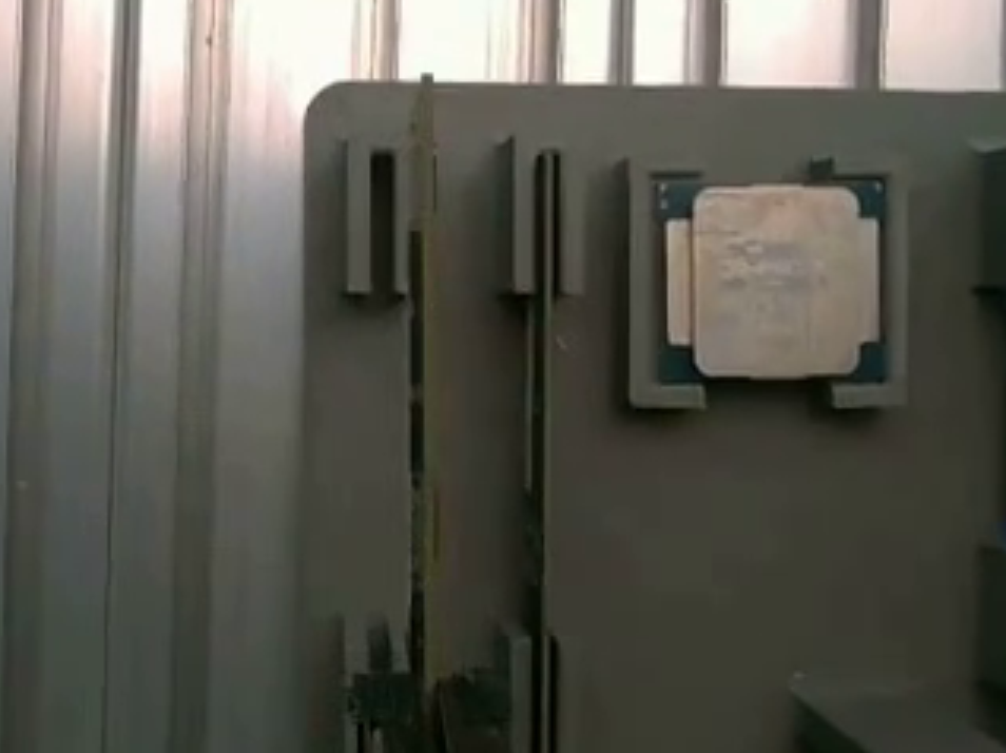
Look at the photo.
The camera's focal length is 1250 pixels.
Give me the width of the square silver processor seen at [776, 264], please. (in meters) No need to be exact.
Approximately 0.05 m
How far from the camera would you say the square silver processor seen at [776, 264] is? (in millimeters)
Approximately 280 mm
